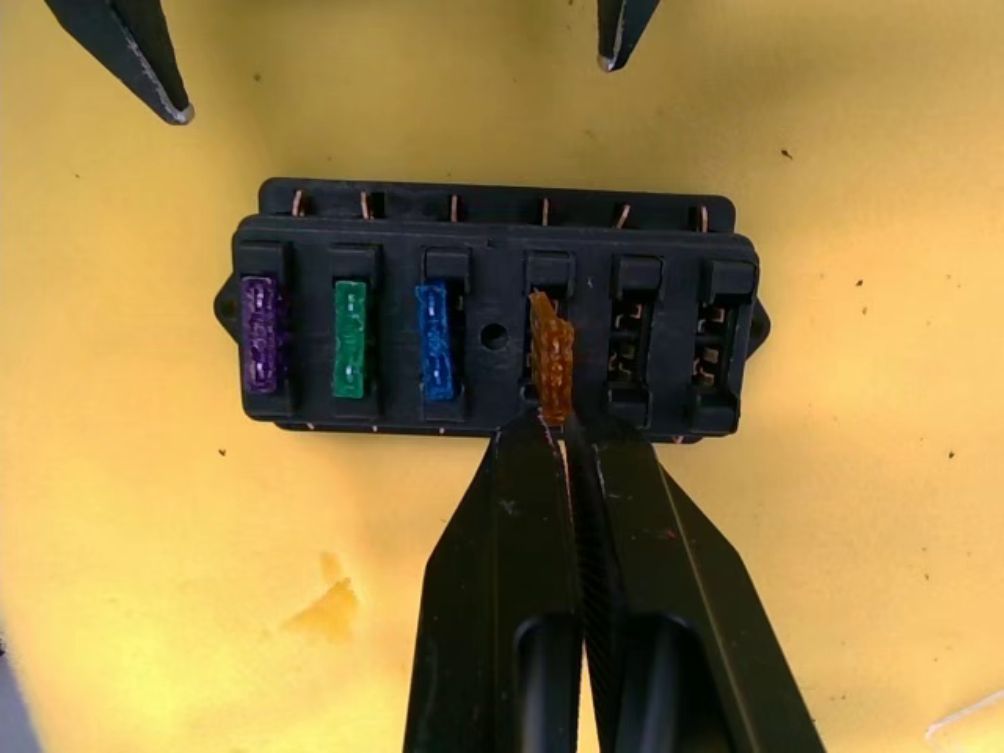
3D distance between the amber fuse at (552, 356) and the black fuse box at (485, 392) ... 1.6 cm
